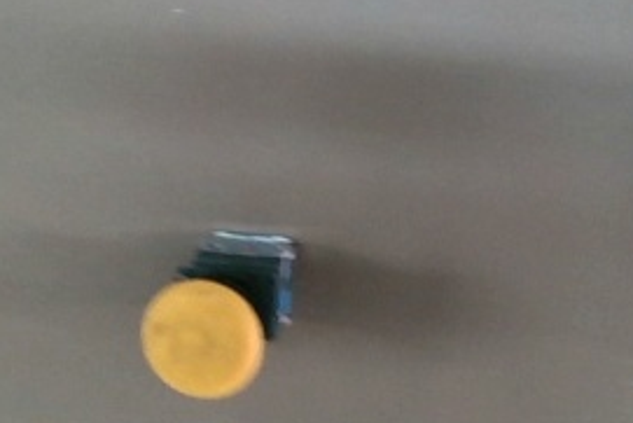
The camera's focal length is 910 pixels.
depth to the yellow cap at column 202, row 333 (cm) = 28
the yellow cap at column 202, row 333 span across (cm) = 4
